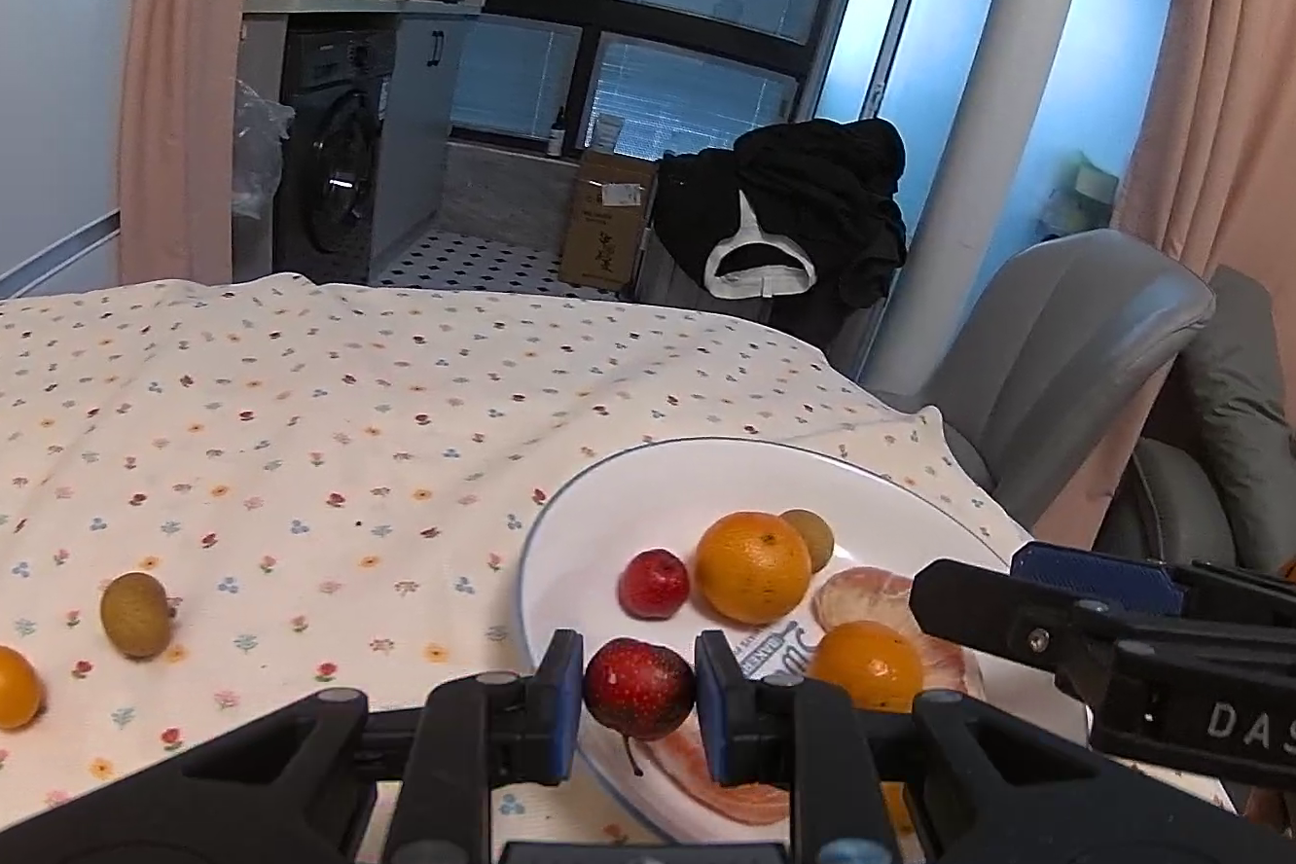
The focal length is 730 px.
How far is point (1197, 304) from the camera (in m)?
0.729
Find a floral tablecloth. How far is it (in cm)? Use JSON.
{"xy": [262, 430], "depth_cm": 29.8}
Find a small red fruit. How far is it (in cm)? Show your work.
Pixel: (638, 688)
Edge pixels: (606, 727), (671, 650)
Size in pixels = √((671 - 606)² + (727 - 650)²) = 101 px
Actual size ≈ 1.9 cm
Depth = focal length · actual size / size in pixels = 730 · 1.9 / 101 = 13.7 cm
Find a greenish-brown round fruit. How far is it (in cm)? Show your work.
Pixel: (809, 539)
Edge pixels: (799, 509), (828, 561)
Size in pixels = √((828 - 799)² + (561 - 509)²) = 60 px
Actual size ≈ 2.4 cm
Depth = focal length · actual size / size in pixels = 730 · 2.4 / 60 = 29.2 cm
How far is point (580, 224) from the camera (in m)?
2.351
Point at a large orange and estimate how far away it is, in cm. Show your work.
Pixel: (753, 566)
Edge pixels: (692, 569), (811, 569)
Size in pixels = 811 - 692 = 119 px
Actual size ≈ 4.4 cm
Depth = focal length · actual size / size in pixels = 730 · 4.4 / 119 = 27.0 cm
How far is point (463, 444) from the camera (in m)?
0.329
